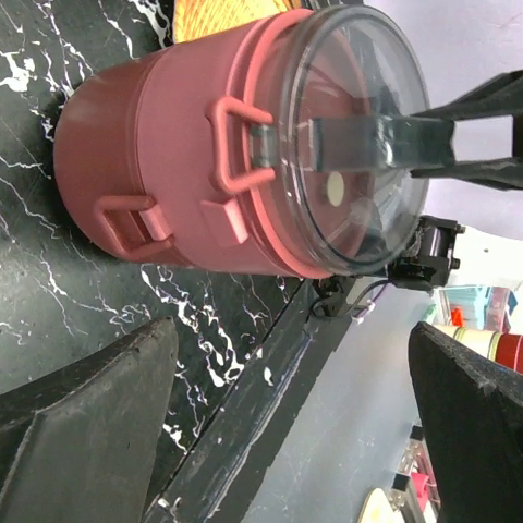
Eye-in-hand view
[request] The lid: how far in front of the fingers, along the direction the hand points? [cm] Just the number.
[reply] 14.9
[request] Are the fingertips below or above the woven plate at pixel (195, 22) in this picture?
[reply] Below
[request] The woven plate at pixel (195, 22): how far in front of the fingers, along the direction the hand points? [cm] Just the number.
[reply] 32.0
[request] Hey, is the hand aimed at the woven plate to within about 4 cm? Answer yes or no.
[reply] No
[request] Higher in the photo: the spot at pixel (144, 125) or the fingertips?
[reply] The spot at pixel (144, 125)
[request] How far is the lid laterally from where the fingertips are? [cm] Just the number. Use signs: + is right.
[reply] 3.1
